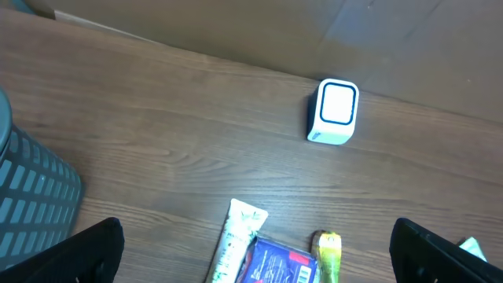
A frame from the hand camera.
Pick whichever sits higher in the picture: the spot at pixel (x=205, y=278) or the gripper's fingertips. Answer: the gripper's fingertips
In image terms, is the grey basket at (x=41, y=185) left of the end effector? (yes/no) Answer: yes
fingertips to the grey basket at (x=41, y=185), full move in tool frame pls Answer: left 27.9 centimetres, down 12.7 centimetres, forward 20.3 centimetres
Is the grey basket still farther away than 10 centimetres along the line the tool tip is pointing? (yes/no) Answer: yes
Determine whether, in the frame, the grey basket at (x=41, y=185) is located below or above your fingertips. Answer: above
